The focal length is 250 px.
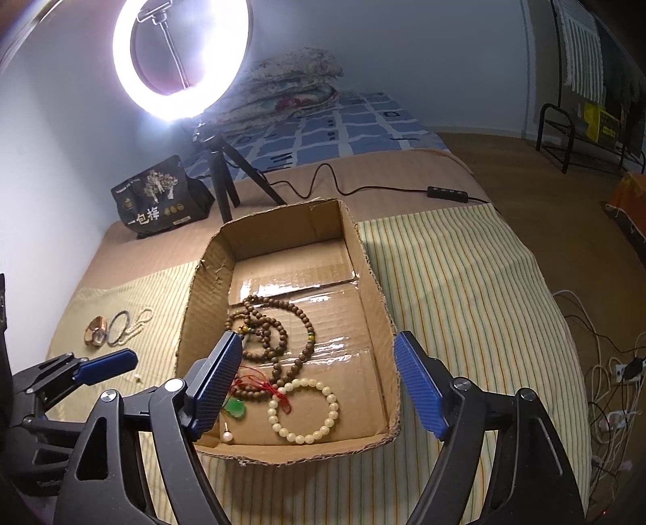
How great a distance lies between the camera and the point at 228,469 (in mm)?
162

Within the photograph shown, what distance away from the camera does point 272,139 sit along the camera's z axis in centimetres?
78.3

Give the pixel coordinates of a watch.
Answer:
(96, 330)

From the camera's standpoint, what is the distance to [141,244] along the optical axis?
1.570ft

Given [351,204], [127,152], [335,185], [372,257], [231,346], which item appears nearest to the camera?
[231,346]

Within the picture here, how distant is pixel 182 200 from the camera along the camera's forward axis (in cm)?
43.0

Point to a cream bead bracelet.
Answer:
[305,409]

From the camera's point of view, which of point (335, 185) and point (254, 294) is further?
point (335, 185)

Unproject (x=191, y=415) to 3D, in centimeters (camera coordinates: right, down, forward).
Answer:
(-4.1, 4.8, 6.3)

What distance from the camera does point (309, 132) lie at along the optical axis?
759mm

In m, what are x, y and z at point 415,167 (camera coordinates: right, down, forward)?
(0.192, -0.199, 0.435)

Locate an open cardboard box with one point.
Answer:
[372, 278]

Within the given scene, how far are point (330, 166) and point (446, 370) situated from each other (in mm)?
486

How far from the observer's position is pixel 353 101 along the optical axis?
103.0 cm

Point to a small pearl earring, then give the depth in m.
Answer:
[227,436], 0.179 m

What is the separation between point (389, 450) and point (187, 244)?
17.61 inches

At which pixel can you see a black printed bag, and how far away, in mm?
[161,198], 436 mm

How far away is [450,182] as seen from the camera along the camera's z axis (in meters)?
0.382

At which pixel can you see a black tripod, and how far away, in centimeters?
(220, 170), 33.9 centimeters

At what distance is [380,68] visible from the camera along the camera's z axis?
3.575ft

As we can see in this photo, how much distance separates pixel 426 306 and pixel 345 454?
16.9 centimetres

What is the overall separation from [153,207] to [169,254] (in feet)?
0.441

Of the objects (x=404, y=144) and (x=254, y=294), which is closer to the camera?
(x=254, y=294)
